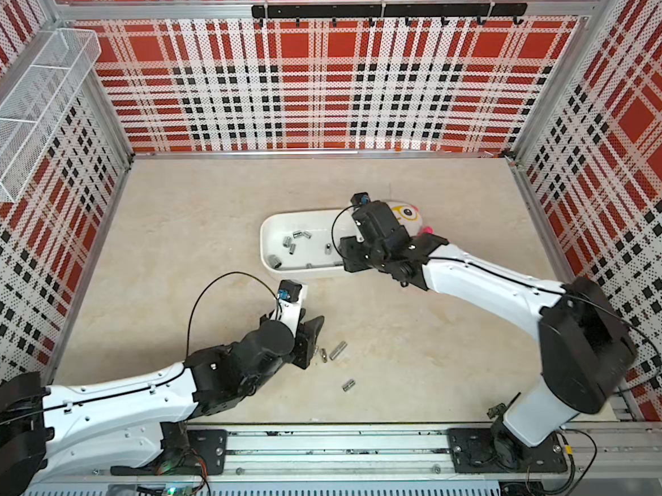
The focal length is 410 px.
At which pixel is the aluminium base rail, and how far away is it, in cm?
(589, 474), 69.3 cm
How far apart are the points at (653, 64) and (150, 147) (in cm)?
124.4
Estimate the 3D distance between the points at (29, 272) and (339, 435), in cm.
69.9
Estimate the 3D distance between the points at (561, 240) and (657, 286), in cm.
29.9
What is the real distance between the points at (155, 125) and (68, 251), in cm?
42.4
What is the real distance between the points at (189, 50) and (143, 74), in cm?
15.1
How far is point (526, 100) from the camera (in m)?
1.138
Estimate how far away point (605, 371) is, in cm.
45.8
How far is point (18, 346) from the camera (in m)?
0.808
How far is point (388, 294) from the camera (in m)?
0.958
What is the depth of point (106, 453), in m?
0.548
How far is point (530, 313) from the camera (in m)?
0.479
